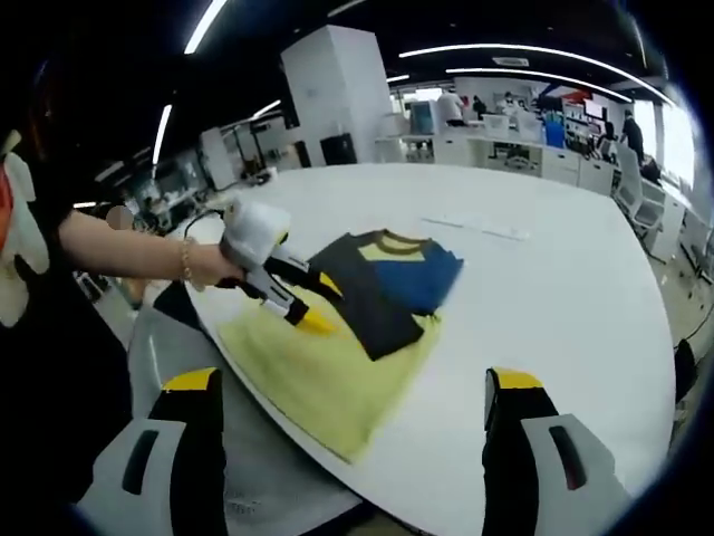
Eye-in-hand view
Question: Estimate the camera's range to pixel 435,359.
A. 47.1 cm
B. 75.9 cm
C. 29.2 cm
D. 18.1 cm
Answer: C

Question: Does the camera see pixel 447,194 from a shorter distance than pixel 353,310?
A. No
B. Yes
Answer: A

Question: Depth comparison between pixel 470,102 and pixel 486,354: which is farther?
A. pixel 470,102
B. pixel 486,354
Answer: A

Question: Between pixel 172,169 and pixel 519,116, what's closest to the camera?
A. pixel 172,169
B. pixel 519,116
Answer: B

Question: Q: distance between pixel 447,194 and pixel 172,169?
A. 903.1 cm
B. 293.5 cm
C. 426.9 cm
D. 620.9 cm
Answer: D

